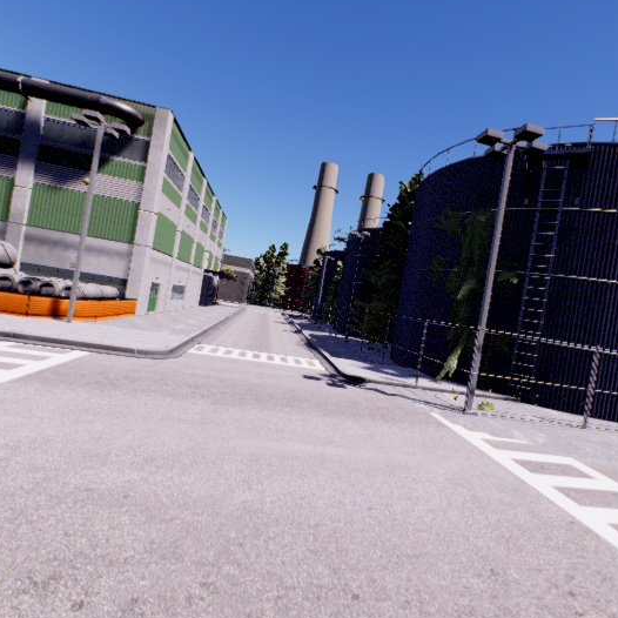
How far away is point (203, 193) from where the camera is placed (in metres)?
43.9

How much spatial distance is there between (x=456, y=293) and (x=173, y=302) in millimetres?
29075

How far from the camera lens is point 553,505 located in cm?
707

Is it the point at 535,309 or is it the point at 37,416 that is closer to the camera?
the point at 37,416

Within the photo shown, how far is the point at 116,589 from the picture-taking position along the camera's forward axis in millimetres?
3921

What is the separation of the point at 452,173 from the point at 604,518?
61.1 feet

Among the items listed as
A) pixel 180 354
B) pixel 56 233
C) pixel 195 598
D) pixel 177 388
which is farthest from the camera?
pixel 56 233

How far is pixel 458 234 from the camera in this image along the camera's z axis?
1992 cm

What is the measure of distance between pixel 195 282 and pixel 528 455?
44866 mm

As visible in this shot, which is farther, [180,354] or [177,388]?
[180,354]

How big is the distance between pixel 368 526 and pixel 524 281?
51.5ft

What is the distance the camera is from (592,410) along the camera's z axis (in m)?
15.8

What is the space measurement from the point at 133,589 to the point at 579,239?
19603mm

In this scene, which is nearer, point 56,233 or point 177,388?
point 177,388

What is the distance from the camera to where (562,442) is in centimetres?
1128

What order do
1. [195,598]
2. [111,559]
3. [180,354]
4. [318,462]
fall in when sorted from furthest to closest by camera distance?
1. [180,354]
2. [318,462]
3. [111,559]
4. [195,598]

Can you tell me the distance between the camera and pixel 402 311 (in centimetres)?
2449

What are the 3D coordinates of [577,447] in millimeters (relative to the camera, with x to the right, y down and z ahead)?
(8228, 4223, 11028)

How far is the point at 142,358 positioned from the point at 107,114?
2043 cm

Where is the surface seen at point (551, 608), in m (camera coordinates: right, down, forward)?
(2.91, 3.58, 4.36)

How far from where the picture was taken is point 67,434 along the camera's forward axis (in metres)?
7.31

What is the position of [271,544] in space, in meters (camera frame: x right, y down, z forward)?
(-0.46, 3.02, 4.89)

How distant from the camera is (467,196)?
19.9 m
